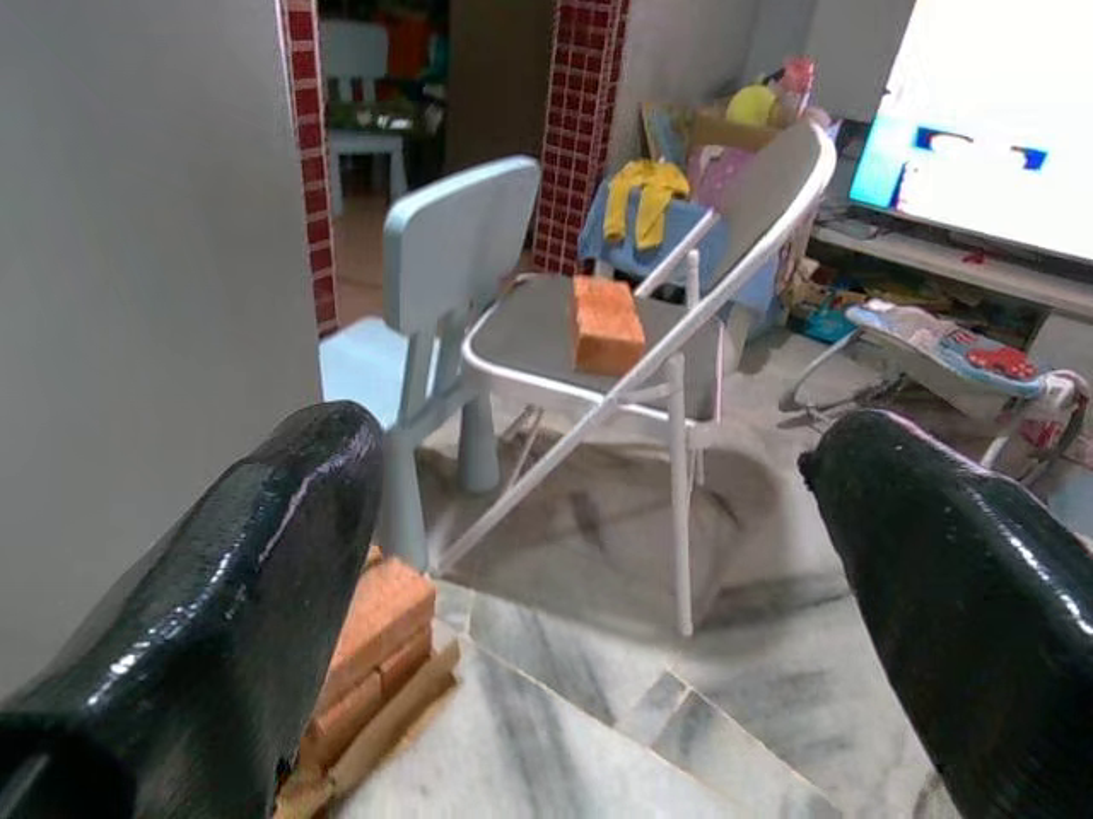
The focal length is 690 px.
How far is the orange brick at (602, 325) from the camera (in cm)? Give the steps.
Real size ≈ 9.7 cm
Edge pixels: (572, 325), (641, 325)
Apparent size = 641 − 572 = 69 px
Depth = focal length × real size / apparent size = 690 × 9.7 / 69 = 97.0 cm
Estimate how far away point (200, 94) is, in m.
0.496
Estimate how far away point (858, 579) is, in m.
0.091
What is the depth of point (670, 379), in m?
0.864
